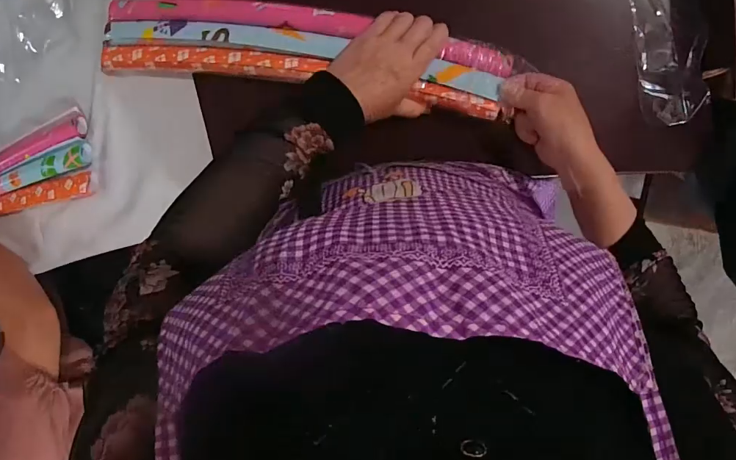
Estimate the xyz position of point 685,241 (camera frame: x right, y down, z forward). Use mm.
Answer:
(1051, -6, 1243)

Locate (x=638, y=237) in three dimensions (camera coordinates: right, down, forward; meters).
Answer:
(0.253, -0.002, 0.372)

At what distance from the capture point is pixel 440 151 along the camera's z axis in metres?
2.412

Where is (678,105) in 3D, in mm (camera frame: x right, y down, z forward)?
(359, -169, 434)

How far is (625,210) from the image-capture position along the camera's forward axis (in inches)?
14.44

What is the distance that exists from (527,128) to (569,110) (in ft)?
0.170

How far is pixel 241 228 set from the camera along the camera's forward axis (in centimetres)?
30.3

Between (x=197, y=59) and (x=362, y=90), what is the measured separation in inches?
7.77

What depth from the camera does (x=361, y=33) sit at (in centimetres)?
42.7

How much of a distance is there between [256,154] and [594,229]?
11.98 inches

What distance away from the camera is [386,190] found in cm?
38.5

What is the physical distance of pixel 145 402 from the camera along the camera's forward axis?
19.1 cm

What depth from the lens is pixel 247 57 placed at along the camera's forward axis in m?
0.444

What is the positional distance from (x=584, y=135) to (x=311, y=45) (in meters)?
0.283

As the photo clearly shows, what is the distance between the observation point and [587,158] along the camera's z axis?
38.0cm

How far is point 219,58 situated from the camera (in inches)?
17.52
